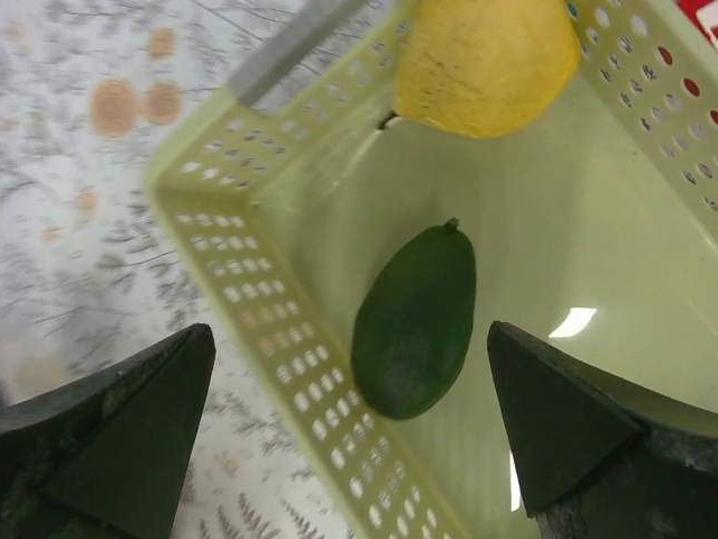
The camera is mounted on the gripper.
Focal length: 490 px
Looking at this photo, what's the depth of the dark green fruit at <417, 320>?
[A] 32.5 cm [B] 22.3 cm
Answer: B
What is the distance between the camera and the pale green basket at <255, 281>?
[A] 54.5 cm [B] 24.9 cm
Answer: B
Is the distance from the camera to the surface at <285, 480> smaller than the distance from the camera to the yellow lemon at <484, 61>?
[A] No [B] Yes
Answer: A
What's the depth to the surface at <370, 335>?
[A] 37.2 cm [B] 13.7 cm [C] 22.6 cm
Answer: C
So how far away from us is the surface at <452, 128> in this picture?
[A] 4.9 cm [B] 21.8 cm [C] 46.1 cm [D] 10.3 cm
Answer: B
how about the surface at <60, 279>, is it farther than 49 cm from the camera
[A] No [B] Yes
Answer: A
